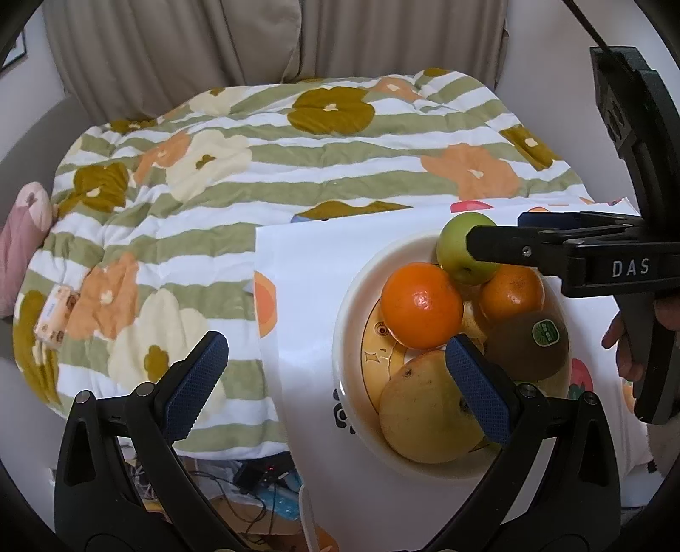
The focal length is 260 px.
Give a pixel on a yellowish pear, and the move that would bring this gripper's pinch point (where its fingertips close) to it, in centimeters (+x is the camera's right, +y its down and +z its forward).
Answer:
(424, 417), offset (4.4, 4.4, -2.2)

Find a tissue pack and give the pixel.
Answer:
[55,314]

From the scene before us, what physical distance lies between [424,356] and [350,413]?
55 mm

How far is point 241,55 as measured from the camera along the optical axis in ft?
2.427

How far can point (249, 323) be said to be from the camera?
0.406 m

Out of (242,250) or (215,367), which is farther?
(242,250)

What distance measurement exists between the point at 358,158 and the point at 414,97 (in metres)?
0.492

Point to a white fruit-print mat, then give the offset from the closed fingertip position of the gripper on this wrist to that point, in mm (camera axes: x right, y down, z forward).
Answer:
(306, 271), offset (-27, -25, 99)

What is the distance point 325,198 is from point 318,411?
45.9cm

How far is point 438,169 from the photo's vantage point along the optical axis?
572 mm

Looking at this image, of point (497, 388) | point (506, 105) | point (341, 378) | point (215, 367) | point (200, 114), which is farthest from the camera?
point (506, 105)

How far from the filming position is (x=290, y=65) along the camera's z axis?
77.7cm

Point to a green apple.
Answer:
[456, 250]

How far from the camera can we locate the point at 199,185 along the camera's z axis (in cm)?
56.7

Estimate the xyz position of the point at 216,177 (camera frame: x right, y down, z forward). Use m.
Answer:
(-0.298, -0.202, 0.570)

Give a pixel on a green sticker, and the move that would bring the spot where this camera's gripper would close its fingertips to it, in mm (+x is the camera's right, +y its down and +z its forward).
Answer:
(546,333), offset (129, 10, -12)

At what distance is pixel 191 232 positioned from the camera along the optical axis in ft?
1.657

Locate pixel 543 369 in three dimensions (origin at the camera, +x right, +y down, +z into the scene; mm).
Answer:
(127, 67, 113)

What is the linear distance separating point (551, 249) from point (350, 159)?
582 millimetres

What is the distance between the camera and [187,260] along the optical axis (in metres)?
0.469

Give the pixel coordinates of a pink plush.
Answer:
(21,237)

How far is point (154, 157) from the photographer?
62.0cm

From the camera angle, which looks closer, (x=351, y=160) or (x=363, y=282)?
(x=363, y=282)
